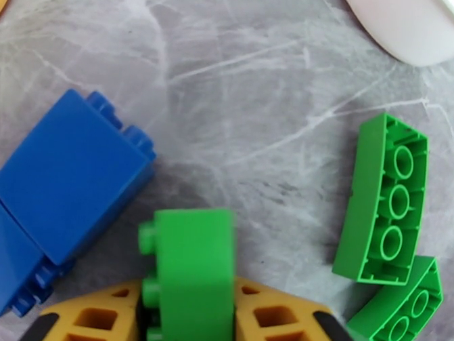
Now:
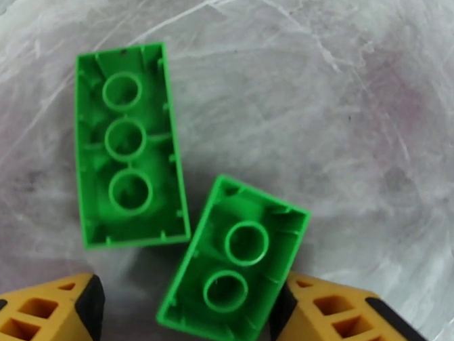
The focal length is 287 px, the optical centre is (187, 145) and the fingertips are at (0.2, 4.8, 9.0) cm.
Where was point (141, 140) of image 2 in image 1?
[406, 207]
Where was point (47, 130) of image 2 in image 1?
[310, 149]
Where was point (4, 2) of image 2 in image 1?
out of view
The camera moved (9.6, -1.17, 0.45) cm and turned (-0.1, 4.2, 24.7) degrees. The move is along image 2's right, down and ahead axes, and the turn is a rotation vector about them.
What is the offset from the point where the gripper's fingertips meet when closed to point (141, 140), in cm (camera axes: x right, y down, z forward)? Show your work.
Match in image 1: (406, 207)
Lens distortion: too large to triangulate
Estimated depth ~ 8.8 cm
Right of the camera = (x - centre x) * depth / focal length = (141 - 187) * 8.8 / 287 = -1.4 cm
Down from the camera = (y - centre y) * depth / focal length = (140 - 145) * 8.8 / 287 = -0.2 cm
Offset = (right, down, depth) - fingertips = (-1.4, -0.2, 8.8) - (0.2, 4.8, 9.0) = (-1.6, -5.0, -0.2) cm
If I closed now, would that point be between the fingertips? no
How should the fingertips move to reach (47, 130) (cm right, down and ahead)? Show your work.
Match in image 1: (310, 149)
Lens distortion: too large to triangulate
Estimated depth ~ 10.7 cm
Right of the camera ~ -5.8 cm
Down from the camera ~ -0.6 cm
Offset = (right, down, depth) - fingertips = (-5.8, -0.6, 10.7) - (0.2, 4.8, 9.0) = (-6.0, -5.4, 1.7) cm
If I closed now, would that point be between the fingertips? no
